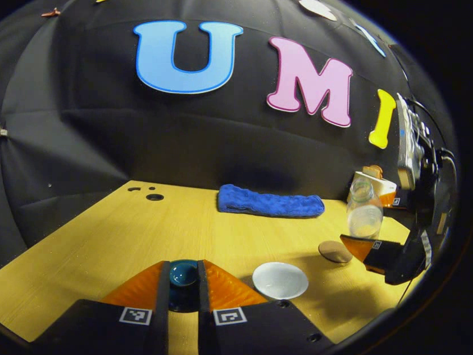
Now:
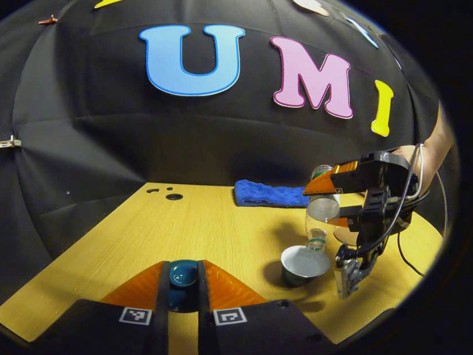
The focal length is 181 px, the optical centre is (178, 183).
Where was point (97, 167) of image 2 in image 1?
[81, 162]
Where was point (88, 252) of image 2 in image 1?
[55, 249]
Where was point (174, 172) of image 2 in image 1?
[157, 171]
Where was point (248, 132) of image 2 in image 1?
[238, 134]
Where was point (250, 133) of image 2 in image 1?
[239, 135]
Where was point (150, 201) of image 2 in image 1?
[130, 200]
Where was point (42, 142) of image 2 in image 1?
[29, 134]
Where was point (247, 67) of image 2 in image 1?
[242, 67]
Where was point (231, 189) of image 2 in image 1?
[216, 193]
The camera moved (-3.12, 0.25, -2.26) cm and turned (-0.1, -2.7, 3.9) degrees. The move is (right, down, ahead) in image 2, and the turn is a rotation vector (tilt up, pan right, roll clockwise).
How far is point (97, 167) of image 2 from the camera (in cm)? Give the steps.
Same point in image 1: (81, 162)
Lens distortion: too large to triangulate
Depth by eye ≈ 64.3 cm
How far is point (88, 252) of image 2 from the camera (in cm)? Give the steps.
Same point in image 1: (55, 249)
Lens distortion: too large to triangulate
Depth by eye ≈ 28.4 cm
